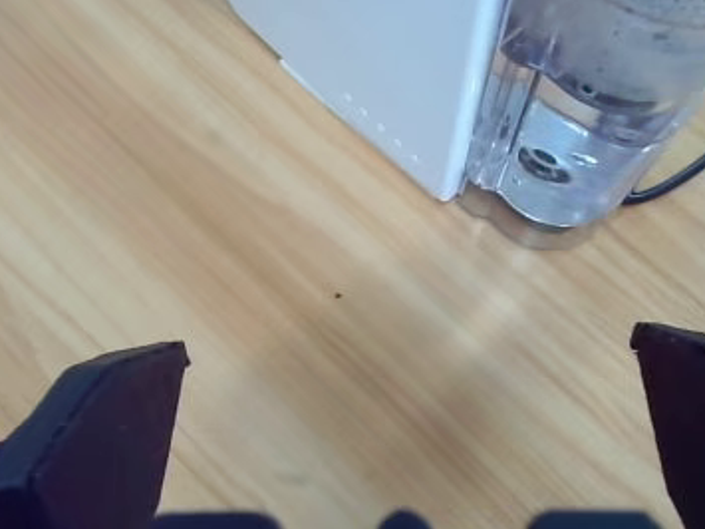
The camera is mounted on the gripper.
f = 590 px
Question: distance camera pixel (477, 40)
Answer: 0.221 m.

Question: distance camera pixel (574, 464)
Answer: 0.257 m.

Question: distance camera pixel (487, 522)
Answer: 0.247 m.

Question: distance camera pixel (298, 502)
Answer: 0.254 m.

